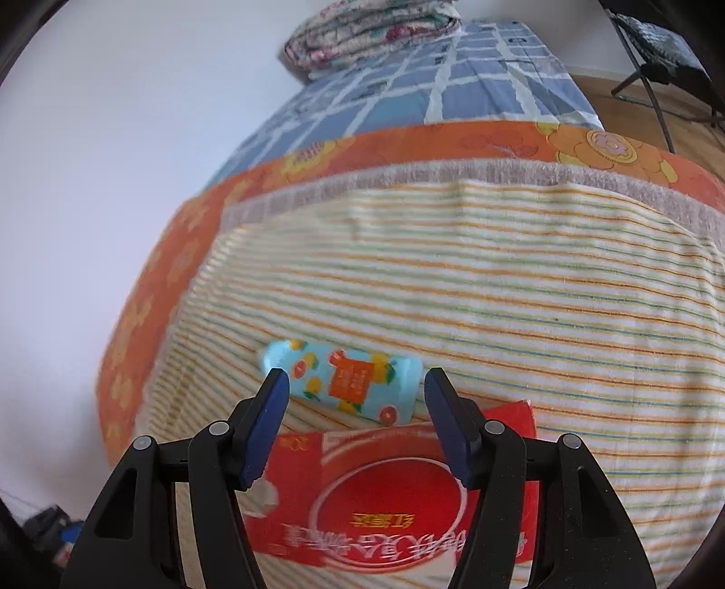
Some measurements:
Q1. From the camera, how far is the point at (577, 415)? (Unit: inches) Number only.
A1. 3.7

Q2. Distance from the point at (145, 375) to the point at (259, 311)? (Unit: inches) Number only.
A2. 10.8

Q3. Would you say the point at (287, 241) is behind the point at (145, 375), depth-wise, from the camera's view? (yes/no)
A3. No

